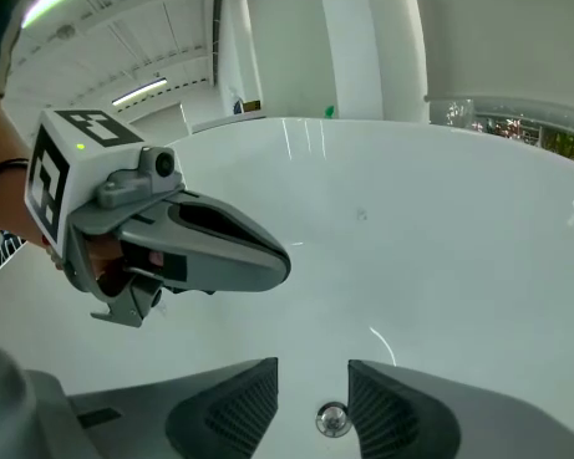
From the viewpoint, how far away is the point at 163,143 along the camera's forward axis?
4.198 meters

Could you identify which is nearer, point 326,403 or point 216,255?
point 216,255

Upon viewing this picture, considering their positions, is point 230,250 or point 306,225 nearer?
point 230,250

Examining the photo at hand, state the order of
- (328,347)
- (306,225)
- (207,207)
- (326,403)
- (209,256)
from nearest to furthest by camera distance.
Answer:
1. (209,256)
2. (207,207)
3. (326,403)
4. (328,347)
5. (306,225)

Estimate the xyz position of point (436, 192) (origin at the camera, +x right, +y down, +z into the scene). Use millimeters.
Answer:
(213, -63, 224)

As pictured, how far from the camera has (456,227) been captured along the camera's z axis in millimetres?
197

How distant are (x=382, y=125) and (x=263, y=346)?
1.929ft

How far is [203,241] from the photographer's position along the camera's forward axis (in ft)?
0.345

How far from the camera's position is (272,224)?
79.6 cm

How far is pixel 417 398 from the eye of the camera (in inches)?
1.64

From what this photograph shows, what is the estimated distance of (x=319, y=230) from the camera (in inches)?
26.90

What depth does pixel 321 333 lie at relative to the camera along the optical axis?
44.2cm

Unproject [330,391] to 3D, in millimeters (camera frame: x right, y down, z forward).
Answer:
(89, 364, 321)

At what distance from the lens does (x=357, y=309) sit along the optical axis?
45.2 centimetres

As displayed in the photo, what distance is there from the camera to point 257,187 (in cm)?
80.4

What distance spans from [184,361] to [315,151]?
744 mm

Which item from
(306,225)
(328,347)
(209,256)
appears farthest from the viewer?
(306,225)

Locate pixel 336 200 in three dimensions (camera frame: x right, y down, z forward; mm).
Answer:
(145, -87, 544)

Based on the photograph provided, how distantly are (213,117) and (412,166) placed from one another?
5124 mm

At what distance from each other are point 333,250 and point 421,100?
54.0 cm

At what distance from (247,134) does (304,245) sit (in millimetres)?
548

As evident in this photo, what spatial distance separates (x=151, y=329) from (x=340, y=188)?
71.7 cm

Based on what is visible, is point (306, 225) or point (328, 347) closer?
point (328, 347)
